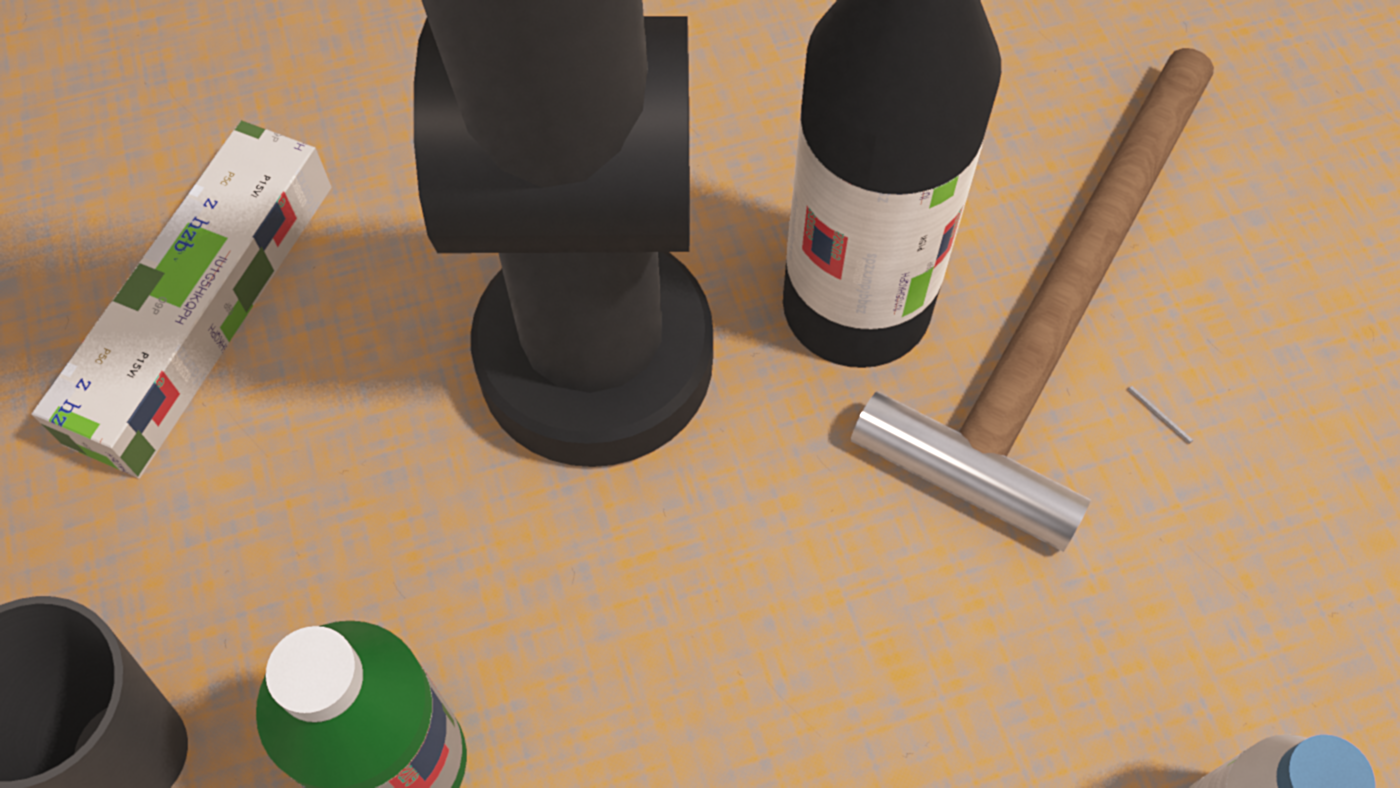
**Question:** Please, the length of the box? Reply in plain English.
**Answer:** Around 7.3 in long.

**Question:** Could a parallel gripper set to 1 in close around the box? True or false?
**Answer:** False

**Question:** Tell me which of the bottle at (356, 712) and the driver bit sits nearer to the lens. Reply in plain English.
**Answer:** That would be the bottle.

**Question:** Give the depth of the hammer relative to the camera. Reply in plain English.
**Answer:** Around 26.7 in.

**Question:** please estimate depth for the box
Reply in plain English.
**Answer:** It's roughly 26.6 in from the lens.

